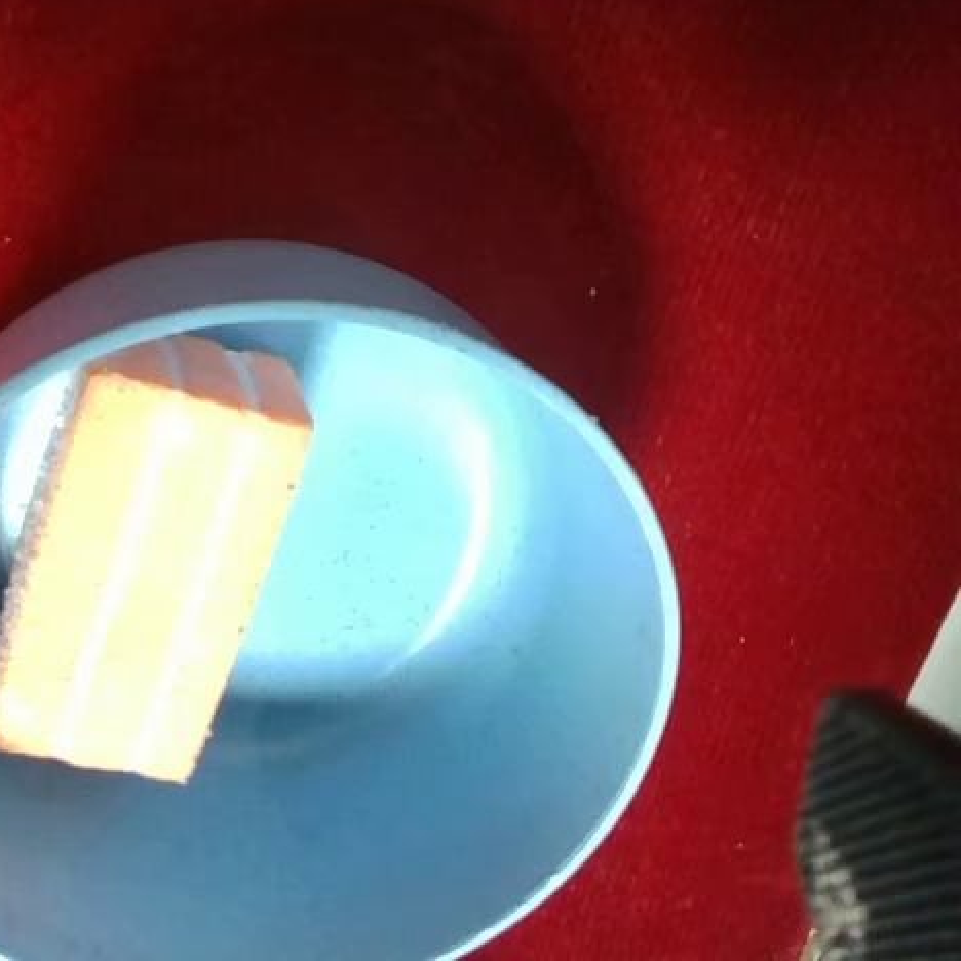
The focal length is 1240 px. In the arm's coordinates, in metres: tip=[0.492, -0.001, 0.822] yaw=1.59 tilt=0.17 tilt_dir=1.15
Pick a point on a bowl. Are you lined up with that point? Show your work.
Bowl: at (612, 594)
Spot straight below the gripper: (267, 483)
Gap right in the image ≈ 0.051 m
Gap up in the image ≈ -0.018 m
Image right, in the arm's axes = (cos(yaw), sin(yaw)) = (cos(1.59), sin(1.59)) = (-0.019, 1.000)
Image up, in the arm's axes = (-sin(yaw), cos(yaw)) = (-1.000, -0.019)
Move = gap right × image right + gap up × image up = 0.051 × (-0.019, 1.000) + (-0.018) × (-1.000, -0.019) = (0.017, 0.051) m
Goal = tip + move = (0.492, -0.001) + (0.017, 0.051) = (0.509, 0.050) m
Length of the move = √(0.017² + 0.051²) = 0.054 m
Lined up (within 0.02 m)? 0.054 ≥ 0.02, so no
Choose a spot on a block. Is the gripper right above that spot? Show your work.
Block: at (150, 561)
Spot straight below the gripper: (267, 483)
Gap right in the image ≈ -0.017 m
Gap up in the image ≈ -0.012 m
Image right, in the arm's axes = (cos(yaw), sin(yaw)) = (cos(1.59), sin(1.59)) = (-0.019, 1.000)
Image up, in the arm's axes = (-sin(yaw), cos(yaw)) = (-1.000, -0.019)
Move = gap right × image right + gap up × image up = -0.017 × (-0.019, 1.000) + (-0.012) × (-1.000, -0.019) = (0.012, -0.017) m
Goal = tip + move = (0.492, -0.001) + (0.012, -0.017) = (0.504, -0.018) m
Length of the move = √(0.012² + (-0.017)²) = 0.021 m
Lined up (within 0.02 m)? 0.021 ≥ 0.02, so no
